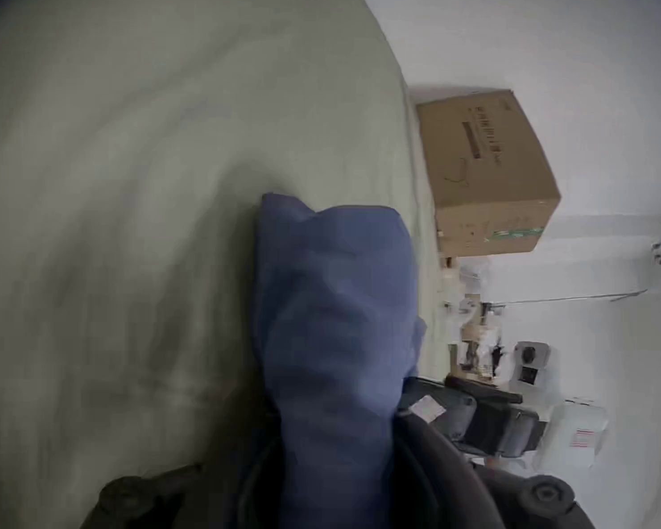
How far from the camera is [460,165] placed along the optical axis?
2.784 ft

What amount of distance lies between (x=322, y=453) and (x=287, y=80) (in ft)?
0.547

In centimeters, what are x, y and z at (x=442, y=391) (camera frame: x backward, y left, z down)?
(-14.5, -7.6, 8.4)

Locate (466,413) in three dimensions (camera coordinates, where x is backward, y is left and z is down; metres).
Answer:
(-0.134, -0.092, 0.098)

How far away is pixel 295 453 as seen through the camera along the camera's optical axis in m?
0.061

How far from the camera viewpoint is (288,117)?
11.6 cm

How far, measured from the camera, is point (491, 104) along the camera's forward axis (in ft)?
2.783

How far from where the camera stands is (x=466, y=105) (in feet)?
2.984

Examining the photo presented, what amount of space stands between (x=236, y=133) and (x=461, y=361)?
1563 mm

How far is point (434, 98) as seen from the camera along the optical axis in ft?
3.224

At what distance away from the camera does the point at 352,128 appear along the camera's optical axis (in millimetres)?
195

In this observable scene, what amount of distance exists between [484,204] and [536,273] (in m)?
2.228

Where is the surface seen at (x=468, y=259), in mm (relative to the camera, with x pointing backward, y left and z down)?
(-1405, -840, -49)

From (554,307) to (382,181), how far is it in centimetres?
324.1

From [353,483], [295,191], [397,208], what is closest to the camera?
[353,483]

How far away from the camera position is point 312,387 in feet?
0.225

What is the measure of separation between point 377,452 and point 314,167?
134 mm

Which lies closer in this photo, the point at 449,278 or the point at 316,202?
the point at 316,202

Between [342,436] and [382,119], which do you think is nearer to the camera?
[342,436]

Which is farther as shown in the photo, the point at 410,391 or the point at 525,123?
the point at 525,123

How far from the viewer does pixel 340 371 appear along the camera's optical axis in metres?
0.069

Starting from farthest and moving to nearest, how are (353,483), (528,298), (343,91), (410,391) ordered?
(528,298) > (343,91) > (410,391) > (353,483)

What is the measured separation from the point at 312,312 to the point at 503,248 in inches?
51.12
